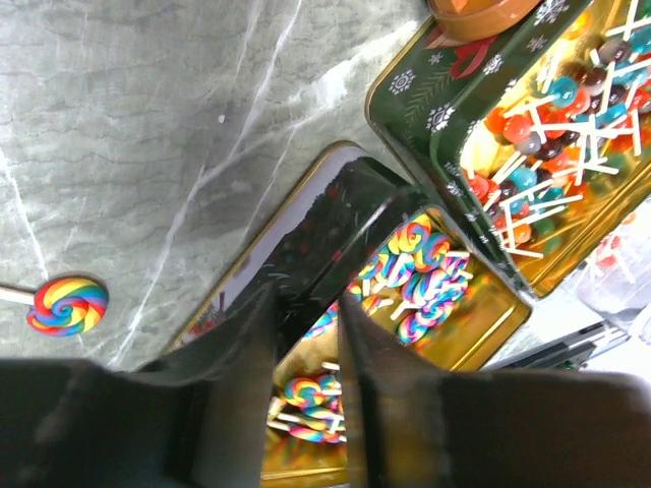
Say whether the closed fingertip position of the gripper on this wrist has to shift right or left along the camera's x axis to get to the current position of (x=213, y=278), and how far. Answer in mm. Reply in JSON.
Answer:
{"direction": "left", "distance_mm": 44}

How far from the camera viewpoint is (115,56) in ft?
0.380

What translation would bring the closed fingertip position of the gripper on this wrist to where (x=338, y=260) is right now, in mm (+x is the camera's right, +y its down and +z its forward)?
(11, -13, -11)

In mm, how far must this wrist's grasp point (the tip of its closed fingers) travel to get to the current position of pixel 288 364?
107

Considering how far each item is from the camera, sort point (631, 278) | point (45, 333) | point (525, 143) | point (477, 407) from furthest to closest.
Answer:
point (631, 278) > point (525, 143) > point (45, 333) > point (477, 407)

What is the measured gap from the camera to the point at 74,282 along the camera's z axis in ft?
0.481

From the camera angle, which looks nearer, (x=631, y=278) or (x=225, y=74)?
(x=225, y=74)

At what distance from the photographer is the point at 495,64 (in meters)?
0.131

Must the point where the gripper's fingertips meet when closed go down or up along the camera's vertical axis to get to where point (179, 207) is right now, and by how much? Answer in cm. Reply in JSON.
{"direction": "up", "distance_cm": 3.3}

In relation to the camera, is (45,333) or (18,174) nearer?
(18,174)

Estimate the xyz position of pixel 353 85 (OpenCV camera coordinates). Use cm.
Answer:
(1.2, -6.5, 16.0)

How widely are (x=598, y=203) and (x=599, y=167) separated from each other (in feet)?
0.080

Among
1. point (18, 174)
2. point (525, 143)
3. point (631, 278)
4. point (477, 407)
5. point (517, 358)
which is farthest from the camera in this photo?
point (517, 358)

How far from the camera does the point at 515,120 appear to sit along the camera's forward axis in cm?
20.8

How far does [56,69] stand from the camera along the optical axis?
11.1cm

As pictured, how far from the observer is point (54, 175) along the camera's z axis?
0.125 m

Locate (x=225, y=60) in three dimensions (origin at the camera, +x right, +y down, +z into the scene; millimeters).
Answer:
(-33, -62, 131)

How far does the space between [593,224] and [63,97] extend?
284 millimetres

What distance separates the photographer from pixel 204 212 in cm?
16.0

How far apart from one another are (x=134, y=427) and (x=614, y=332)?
0.806 m

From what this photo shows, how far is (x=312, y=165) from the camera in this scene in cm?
17.2

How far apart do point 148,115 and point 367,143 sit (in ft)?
0.303

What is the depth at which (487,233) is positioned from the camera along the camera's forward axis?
17.2 cm

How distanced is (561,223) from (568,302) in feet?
0.762

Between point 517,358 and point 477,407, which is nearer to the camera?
point 477,407

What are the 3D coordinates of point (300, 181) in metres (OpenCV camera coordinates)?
(-0.010, -0.028, 0.174)

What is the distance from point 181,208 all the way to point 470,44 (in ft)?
0.403
